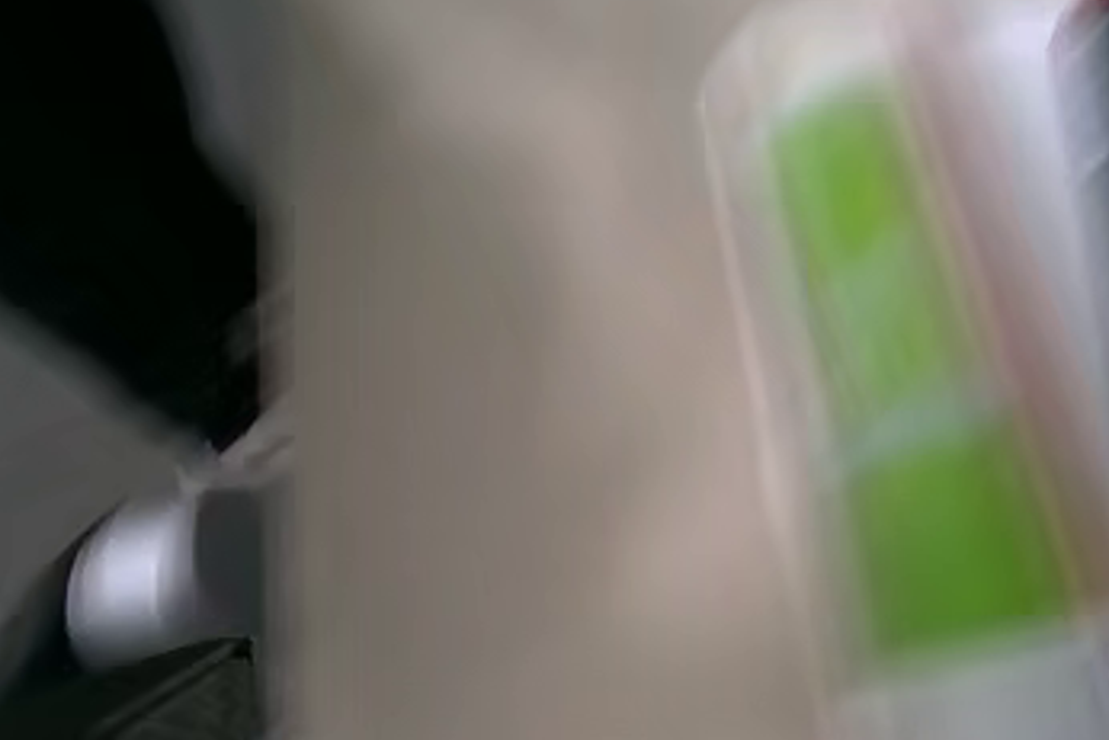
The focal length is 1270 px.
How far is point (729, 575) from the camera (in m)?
0.200
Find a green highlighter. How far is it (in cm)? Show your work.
Position in the image: (956, 555)
Endpoints: (821, 384), (986, 343)
Size in the image = √((986 - 821)² + (384 - 343)²) = 170 px
Physical size ≈ 2.6 cm
Distance = focal length · physical size / size in the image = 1270 · 2.6 / 170 = 19.4 cm
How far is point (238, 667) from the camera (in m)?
0.097
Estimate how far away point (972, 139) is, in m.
0.209
